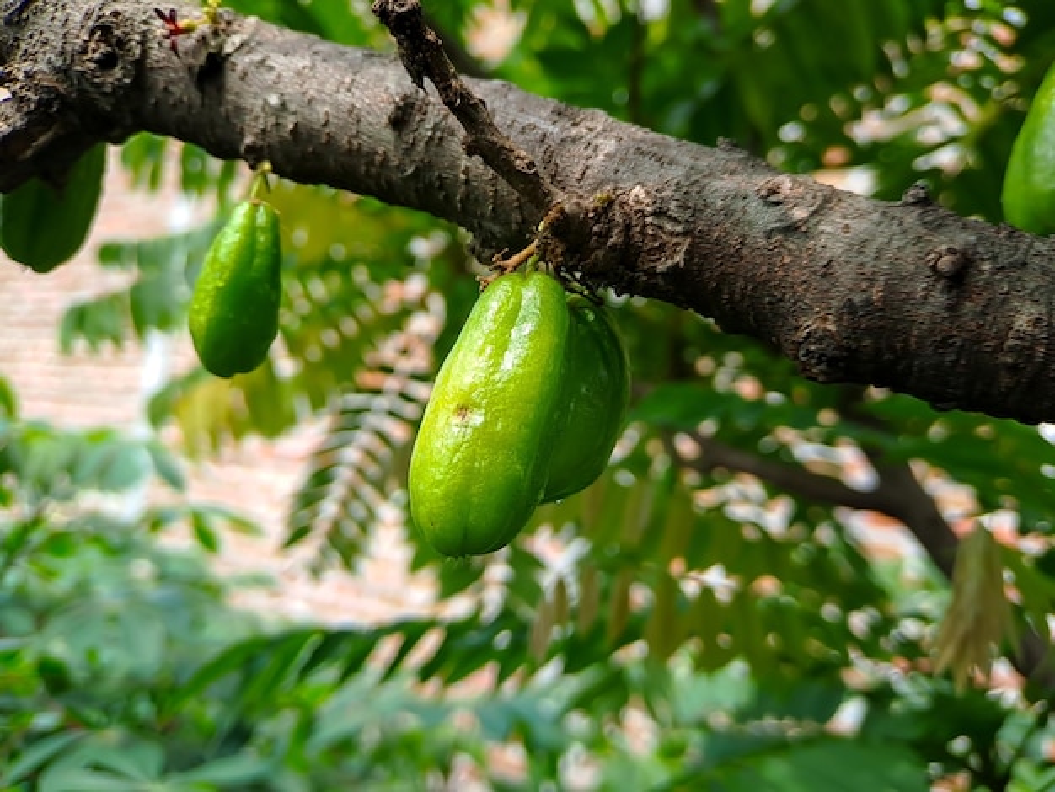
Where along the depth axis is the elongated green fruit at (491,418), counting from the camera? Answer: 33.4 centimetres
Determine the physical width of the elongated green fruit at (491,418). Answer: 2.7 centimetres
